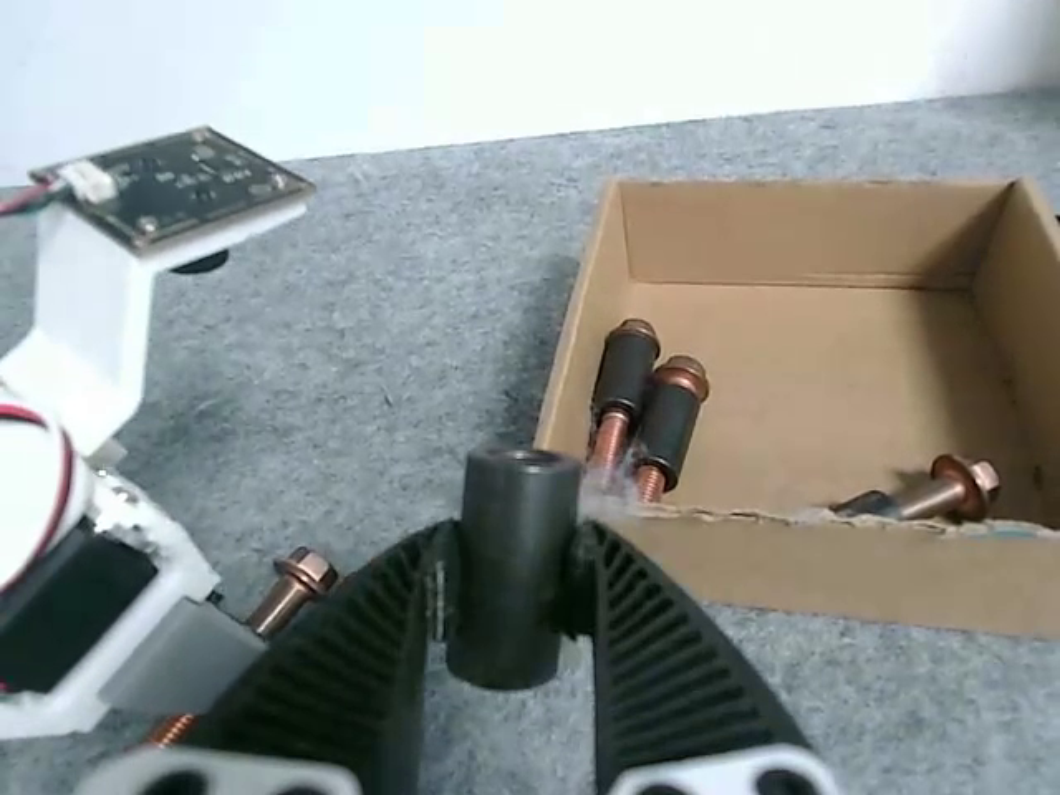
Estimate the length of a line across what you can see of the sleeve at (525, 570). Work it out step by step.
Real span ≈ 1.7 cm
Endpoints: (458, 562), (563, 575)
Span in the image = √((563 − 458)² + (575 − 562)²) = 106 px
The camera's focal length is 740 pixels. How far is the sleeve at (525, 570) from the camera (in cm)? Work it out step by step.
Depth = focal length × real span / span in the image = 740 × 1.7 / 106 = 11.9 cm
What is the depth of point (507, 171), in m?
0.410
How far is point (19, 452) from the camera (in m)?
0.135
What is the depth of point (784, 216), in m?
0.286
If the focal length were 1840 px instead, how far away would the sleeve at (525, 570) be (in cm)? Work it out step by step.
Depth = focal length × real span / span in the image = 1840 × 1.7 / 106 = 29.5 cm
